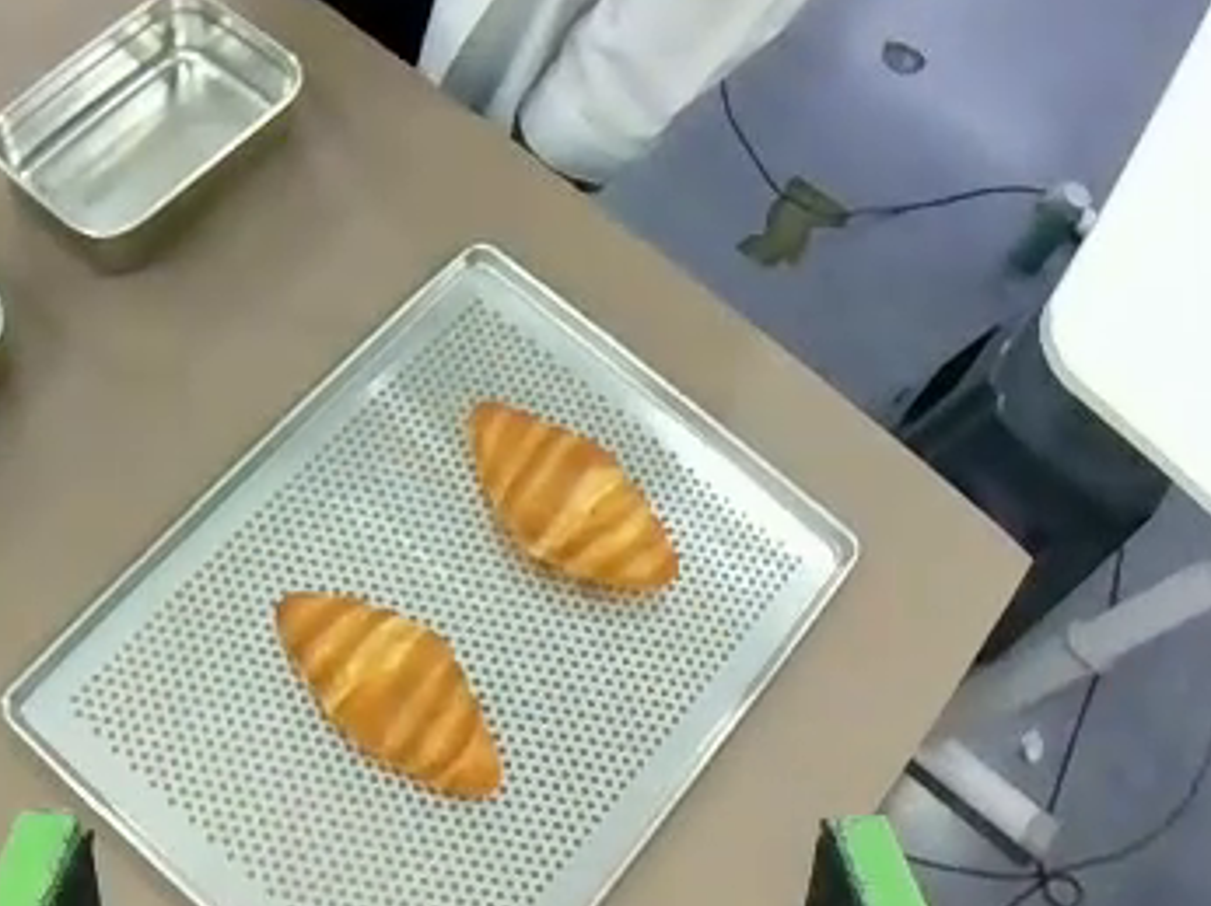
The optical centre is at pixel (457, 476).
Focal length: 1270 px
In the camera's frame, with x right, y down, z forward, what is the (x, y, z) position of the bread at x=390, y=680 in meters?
-0.035, 0.102, 0.635
